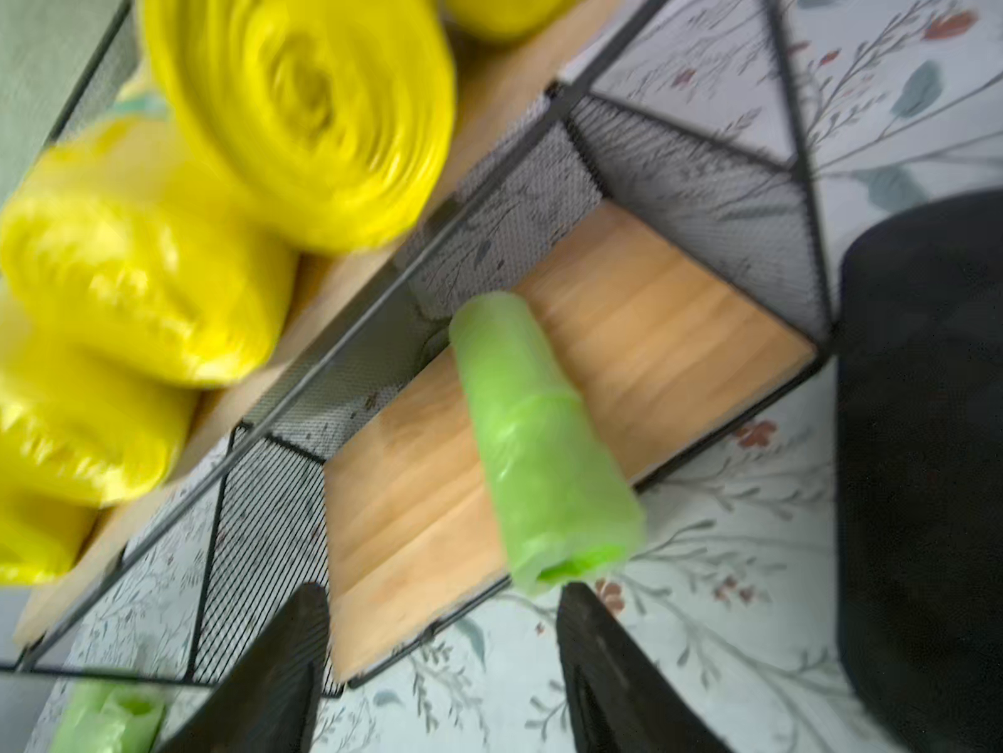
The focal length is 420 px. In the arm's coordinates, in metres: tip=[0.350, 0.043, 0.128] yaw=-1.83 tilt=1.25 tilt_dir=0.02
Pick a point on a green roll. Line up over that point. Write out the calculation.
Green roll: pixel (568, 511)
Where the gripper would land: (641, 666)
Error right in the picture ≈ 0.006 m, ignoring height (the point only appears left of the landing spot because of the viewpoint)
Error up in the picture ≈ 0.039 m
Picture right, in the arm's axes = (cos(yaw), sin(yaw)) = (cos(-1.83), sin(-1.83)) = (-0.256, -0.967)
Picture up, in the arm's axes = (-sin(yaw), cos(yaw)) = (0.967, -0.256)
Move = error right · picture right + error up · picture up = 0.006 · (-0.256, -0.967) + 0.039 · (0.967, -0.256) = (0.036, -0.016) m
Goal = tip + move = (0.350, 0.043) + (0.036, -0.016) = (0.386, 0.027) m
Distance to move = √(0.036² + (-0.016)²) = 0.039 m
Lined up already (within 0.02 m)? 0.039 ≥ 0.02, so no
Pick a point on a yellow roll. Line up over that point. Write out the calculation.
Yellow roll: pixel (309, 90)
Where the gripper would land: (641, 666)
Error right in the picture ≈ 0.034 m, ignoring height (the point only appears left of the landing spot because of the viewpoint)
Error up in the picture ≈ 0.056 m
Picture right, in the arm's axes = (cos(yaw), sin(yaw)) = (cos(-1.83), sin(-1.83)) = (-0.256, -0.967)
Picture up, in the arm's axes = (-sin(yaw), cos(yaw)) = (0.967, -0.256)
Move = error right · picture right + error up · picture up = 0.034 · (-0.256, -0.967) + 0.056 · (0.967, -0.256) = (0.045, -0.047) m
Goal = tip + move = (0.350, 0.043) + (0.045, -0.047) = (0.395, -0.004) m
Distance to move = √(0.045² + (-0.047)²) = 0.065 m
Lined up already (within 0.02 m)? 0.065 ≥ 0.02, so no
